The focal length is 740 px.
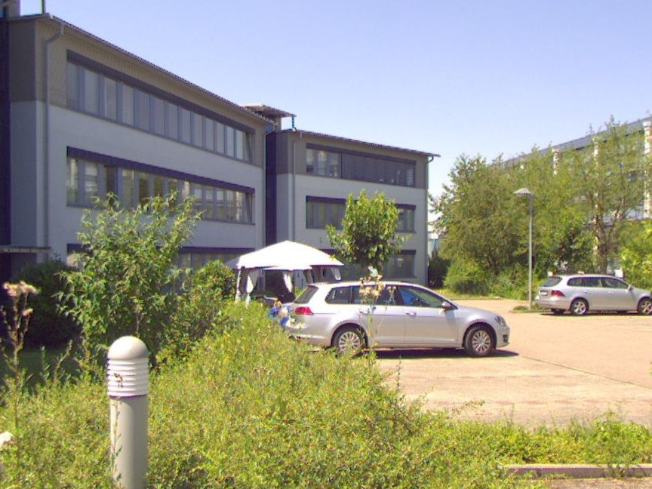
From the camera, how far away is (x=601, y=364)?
12.8m

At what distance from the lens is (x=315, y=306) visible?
1418 centimetres

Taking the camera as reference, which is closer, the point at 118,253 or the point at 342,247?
the point at 118,253

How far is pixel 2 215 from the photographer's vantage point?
23481 millimetres

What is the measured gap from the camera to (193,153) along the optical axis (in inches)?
1366

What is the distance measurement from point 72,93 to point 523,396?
70.4 ft

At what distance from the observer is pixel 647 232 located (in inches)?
253

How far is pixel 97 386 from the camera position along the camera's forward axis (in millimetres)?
16038

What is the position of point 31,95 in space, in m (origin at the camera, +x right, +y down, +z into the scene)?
(-9.48, -4.60, 23.55)

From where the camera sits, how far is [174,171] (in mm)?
32657

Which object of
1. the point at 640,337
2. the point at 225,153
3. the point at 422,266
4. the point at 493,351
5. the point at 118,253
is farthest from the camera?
the point at 422,266

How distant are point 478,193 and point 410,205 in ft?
37.8

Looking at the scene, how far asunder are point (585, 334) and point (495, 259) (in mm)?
29509

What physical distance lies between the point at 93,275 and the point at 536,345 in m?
10.3

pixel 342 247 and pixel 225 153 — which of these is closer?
pixel 342 247

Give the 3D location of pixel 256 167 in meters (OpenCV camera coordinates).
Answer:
(-3.99, -4.25, 42.45)

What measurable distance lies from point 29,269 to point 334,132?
30.7 m

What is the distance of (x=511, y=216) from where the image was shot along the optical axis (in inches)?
1775

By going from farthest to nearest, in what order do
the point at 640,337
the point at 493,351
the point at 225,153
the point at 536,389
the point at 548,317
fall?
the point at 225,153, the point at 548,317, the point at 640,337, the point at 493,351, the point at 536,389

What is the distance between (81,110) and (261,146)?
683 inches

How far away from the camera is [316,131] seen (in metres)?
47.5

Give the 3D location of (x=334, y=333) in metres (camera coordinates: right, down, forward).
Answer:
(0.15, 1.61, 14.02)

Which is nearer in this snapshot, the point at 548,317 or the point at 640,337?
the point at 640,337
